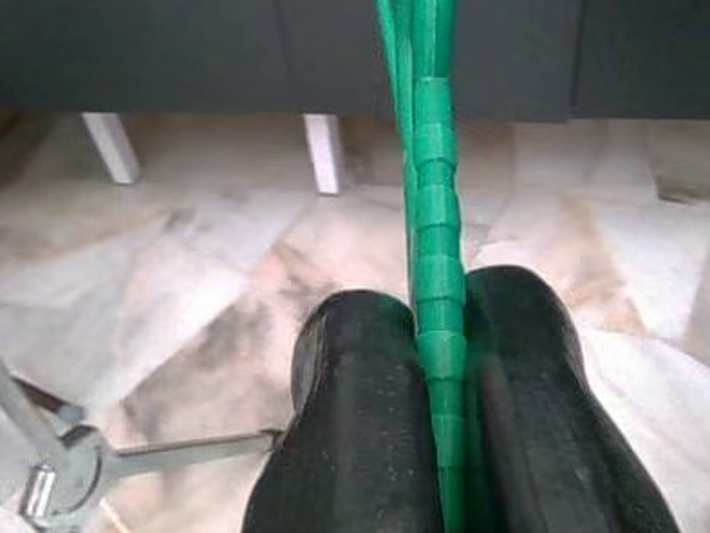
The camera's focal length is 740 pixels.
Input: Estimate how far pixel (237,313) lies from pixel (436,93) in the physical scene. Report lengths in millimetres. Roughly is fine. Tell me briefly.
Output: Somewhere around 1002 millimeters.
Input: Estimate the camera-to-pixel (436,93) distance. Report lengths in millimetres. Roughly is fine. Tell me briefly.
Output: It's roughly 97 millimeters from the lens.
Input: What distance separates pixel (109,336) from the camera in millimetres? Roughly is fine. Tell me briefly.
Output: It's roughly 1076 millimeters from the lens.
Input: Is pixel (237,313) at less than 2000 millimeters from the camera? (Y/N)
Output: Y.
